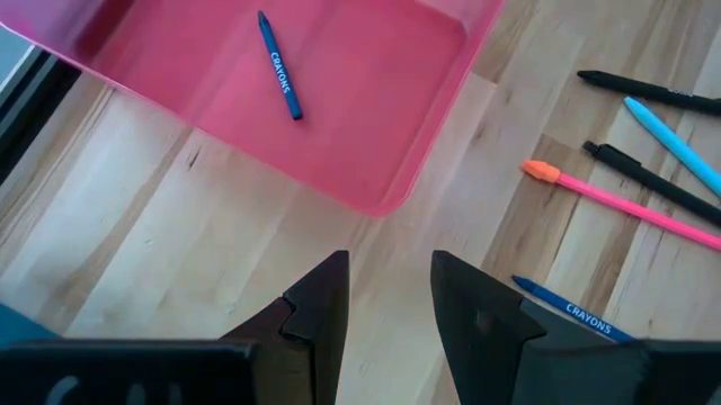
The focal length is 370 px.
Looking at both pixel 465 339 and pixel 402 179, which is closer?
pixel 465 339

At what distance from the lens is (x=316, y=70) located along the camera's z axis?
0.269 metres

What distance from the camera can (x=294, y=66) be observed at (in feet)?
0.883

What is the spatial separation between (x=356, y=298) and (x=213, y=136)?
15.3 centimetres

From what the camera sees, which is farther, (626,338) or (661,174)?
(661,174)

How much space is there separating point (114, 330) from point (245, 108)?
174 mm

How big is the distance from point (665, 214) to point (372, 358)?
0.229 meters

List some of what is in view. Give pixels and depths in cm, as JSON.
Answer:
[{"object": "pink bin", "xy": [372, 101], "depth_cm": 26.6}, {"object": "blue crayon", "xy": [277, 65], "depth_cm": 26.1}]

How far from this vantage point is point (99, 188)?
9.98 inches

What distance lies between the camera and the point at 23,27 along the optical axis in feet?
0.694

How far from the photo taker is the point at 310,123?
0.263 meters

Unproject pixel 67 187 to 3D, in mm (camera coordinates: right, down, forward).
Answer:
(-208, -13, 253)

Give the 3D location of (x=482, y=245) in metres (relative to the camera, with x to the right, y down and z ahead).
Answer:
(0.082, 0.027, 0.251)

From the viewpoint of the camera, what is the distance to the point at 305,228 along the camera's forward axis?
0.251 meters

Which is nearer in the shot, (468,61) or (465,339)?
(465,339)

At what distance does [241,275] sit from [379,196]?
10.8 cm

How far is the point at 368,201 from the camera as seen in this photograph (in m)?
0.255

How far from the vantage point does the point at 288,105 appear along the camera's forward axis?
0.257 meters
